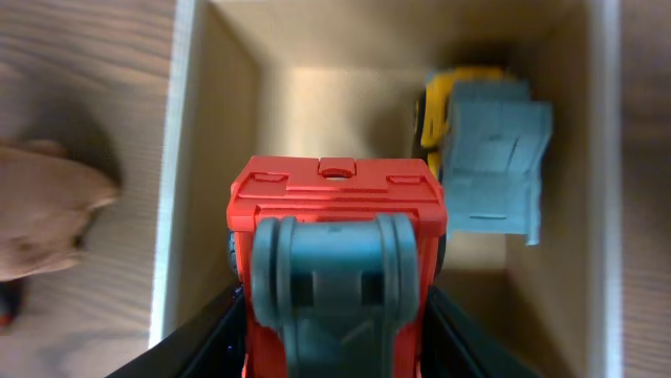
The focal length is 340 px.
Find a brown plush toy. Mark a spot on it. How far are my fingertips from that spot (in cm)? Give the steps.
Where the fingertips would meet: pixel (331, 312), depth ≈ 9.5 cm
Brown plush toy: pixel (55, 189), depth ≈ 22.0 cm
Forward = object depth - fingertip depth = 22.0 - 9.5 = 12.5 cm
Right of the fingertips ≈ -18.1 cm
Down from the fingertips ≈ -3.3 cm
Straight-line distance = sqrt(forward^2 + right^2 + down^2) = sqrt(12.5^2 + (-18.1)^2 + (-3.3)^2) = 22.2 cm
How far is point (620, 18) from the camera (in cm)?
23.2
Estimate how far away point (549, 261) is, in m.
0.170
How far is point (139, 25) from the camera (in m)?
0.274
